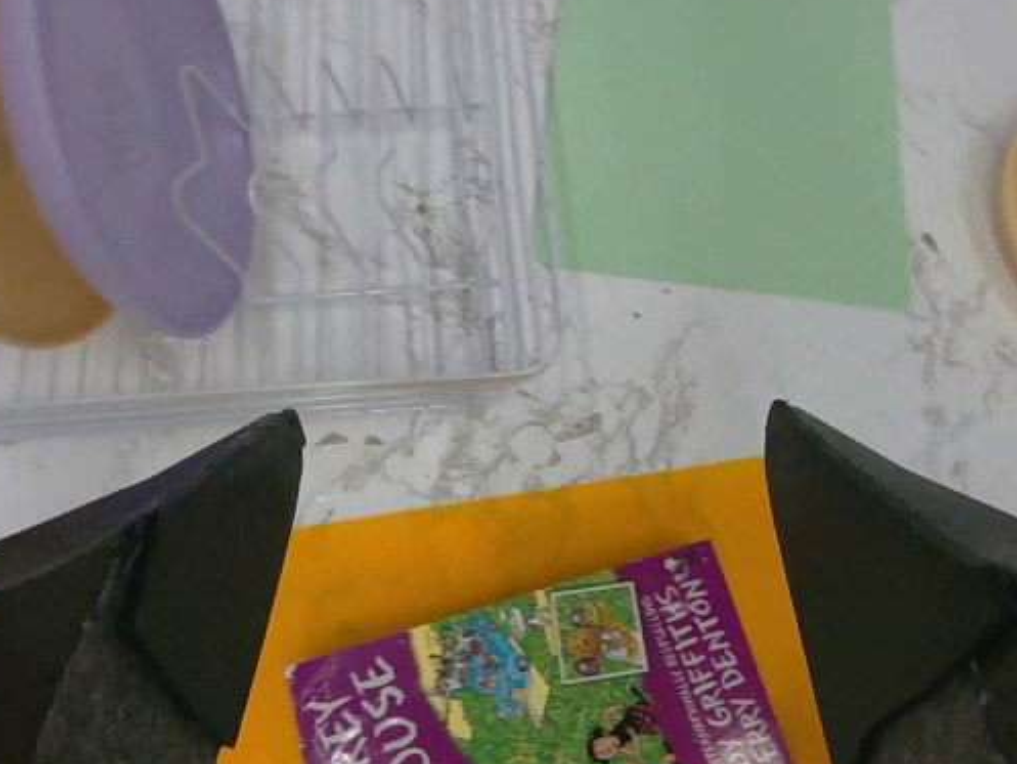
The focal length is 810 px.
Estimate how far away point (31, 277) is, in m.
0.35
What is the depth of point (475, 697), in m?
0.34
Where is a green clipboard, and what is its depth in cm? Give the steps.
Location: (725, 142)
Opposite edges: (553, 74), (894, 101)
Size in pixels = √((894 - 553)² + (101 - 74)²) = 342 px
Real size ≈ 21.6 cm
Distance = focal length · real size / size in pixels = 810 · 21.6 / 342 = 51.2 cm
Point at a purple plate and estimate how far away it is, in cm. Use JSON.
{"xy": [103, 1], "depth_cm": 32.1}
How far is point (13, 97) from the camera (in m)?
0.26
